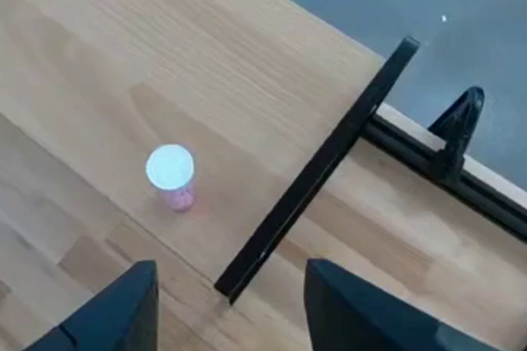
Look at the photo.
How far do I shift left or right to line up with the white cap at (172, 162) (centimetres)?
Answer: Left by 2.2 cm.
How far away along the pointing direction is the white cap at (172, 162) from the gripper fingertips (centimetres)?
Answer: 17.5 cm.
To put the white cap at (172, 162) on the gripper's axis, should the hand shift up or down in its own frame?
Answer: Down.
